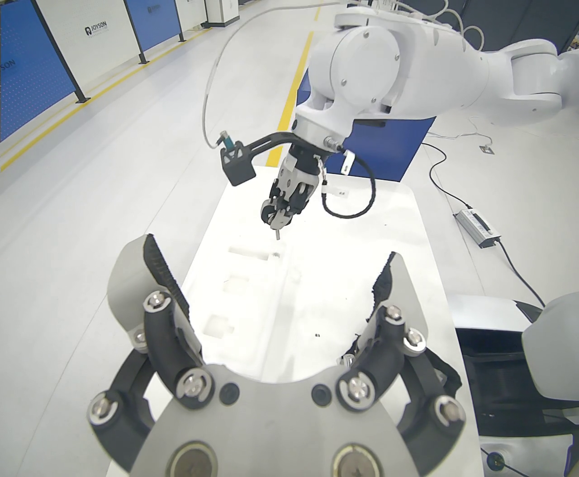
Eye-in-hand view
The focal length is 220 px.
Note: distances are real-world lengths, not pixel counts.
Please determine how far apart the spot at pixel 477,131 and the spot at pixel 233,13 are.
=> 610 centimetres
Please determine how far apart the spot at pixel 411,173 and the spot at pixel 386,293 are.
=> 206 centimetres
Please determine how far apart the spot at pixel 365,88 and the spot at pixel 309,35 are.
=> 567 centimetres
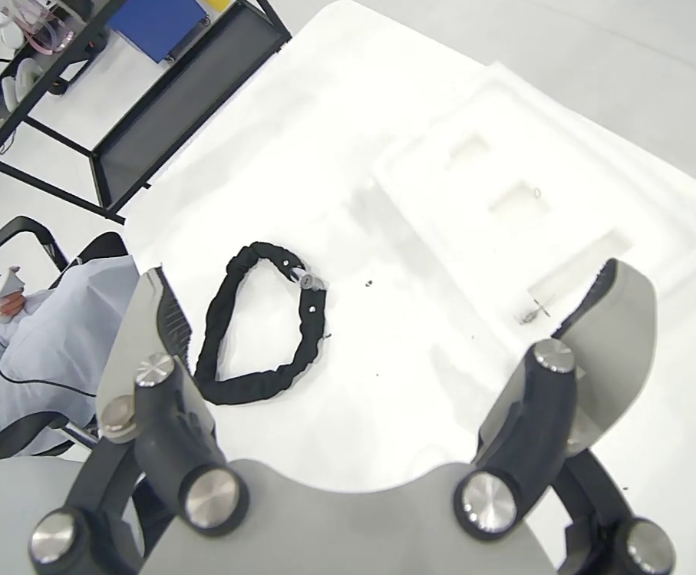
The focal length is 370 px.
Please determine how far apart the spot at pixel 290,219 and the spot at pixel 441,443 are.
=> 35 centimetres
Please determine how far apart the spot at pixel 21,419 and the spot at pixel 60,157 are.
=> 230 centimetres
Please determine how far apart the spot at pixel 649,533 and the spot at pixel 493,27 are.
=> 158 centimetres
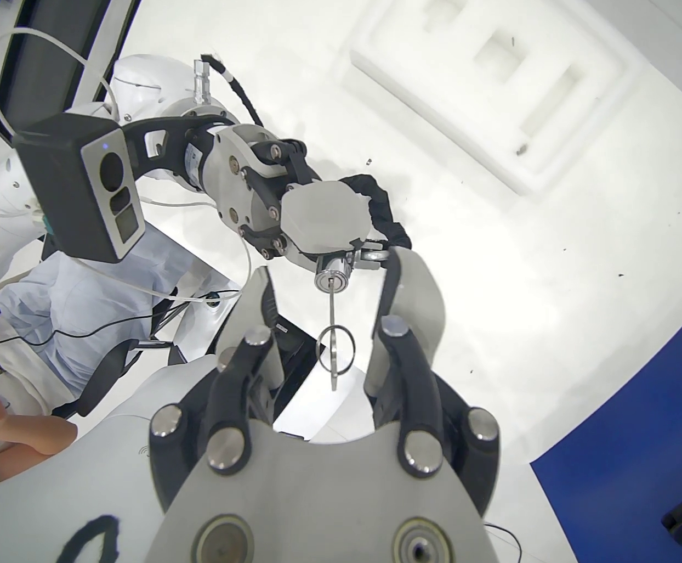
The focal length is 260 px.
Please determine how far apart the spot at pixel 182,290 and the spot at pixel 513,489 are.
=> 166 centimetres
Please determine how far apart the spot at pixel 524,445 and the spot at pixel 526,380 are.
=> 14 centimetres
Please determine how far apart the spot at pixel 563,437 and the spot at pixel 281,168 are.
=> 62 centimetres
